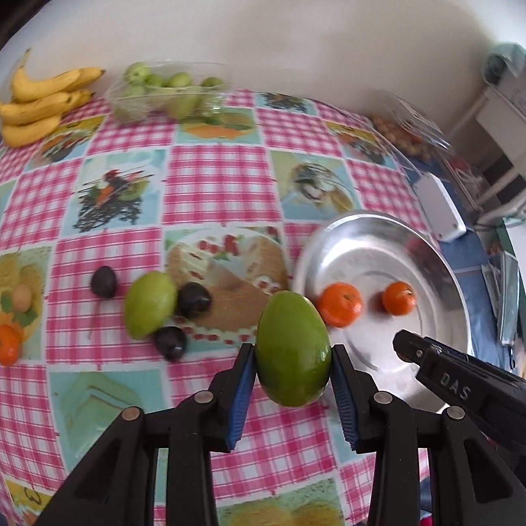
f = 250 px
Reading the photo left to right like a line of English text, do you come to the steel bowl at (440, 259) before or after the photo's centre?
(a) after
(b) before
a
If the green mango at (292, 347) gets picked up only if it is not farther from the camera than the green fruit at (148, 304), does the green mango at (292, 347) get picked up?
(a) yes
(b) no
a
If the gripper were directly over the green mango at (292, 347) but should be over the green fruit at (148, 304), which way should it shift to correct the error, left or right?
(a) left
(b) right
a
Suppose the image is cut down the middle and the two halves trade places. Would the green fruit at (148, 304) then sit in the right-hand half?
(a) yes
(b) no
a
Relative to the green fruit at (148, 304), does the green mango at (292, 347) belong to the foreground or the background of the shot?
(a) the foreground
(b) the background
a
